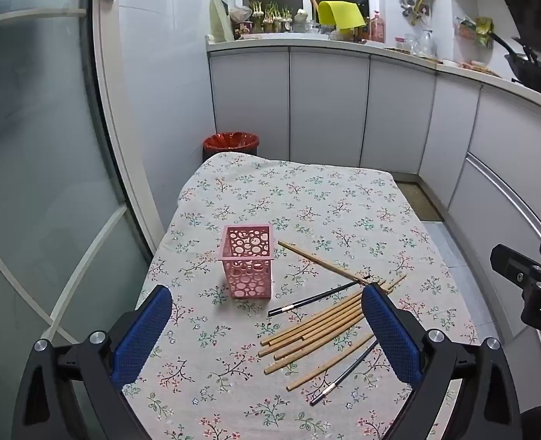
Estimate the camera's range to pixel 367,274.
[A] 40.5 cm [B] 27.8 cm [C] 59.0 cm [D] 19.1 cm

[A] 40.5 cm

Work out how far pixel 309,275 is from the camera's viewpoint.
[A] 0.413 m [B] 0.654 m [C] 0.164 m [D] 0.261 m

[A] 0.413 m

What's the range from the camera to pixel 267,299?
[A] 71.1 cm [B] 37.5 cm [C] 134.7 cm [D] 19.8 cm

[B] 37.5 cm

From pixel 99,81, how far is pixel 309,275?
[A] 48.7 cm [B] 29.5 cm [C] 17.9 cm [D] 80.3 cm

[A] 48.7 cm

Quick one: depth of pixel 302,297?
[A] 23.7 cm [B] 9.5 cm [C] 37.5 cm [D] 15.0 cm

[C] 37.5 cm

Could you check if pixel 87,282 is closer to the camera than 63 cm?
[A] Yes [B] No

[A] Yes

